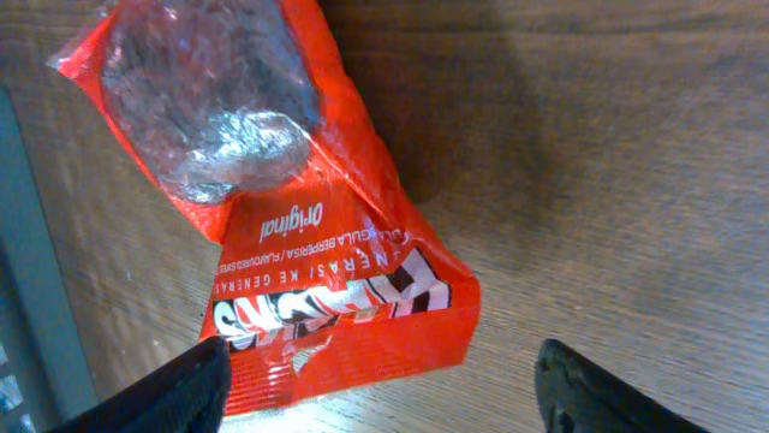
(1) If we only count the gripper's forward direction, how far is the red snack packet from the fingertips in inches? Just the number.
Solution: 0.5
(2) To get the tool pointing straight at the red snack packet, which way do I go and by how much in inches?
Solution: left: 0.4 and up: 0.2
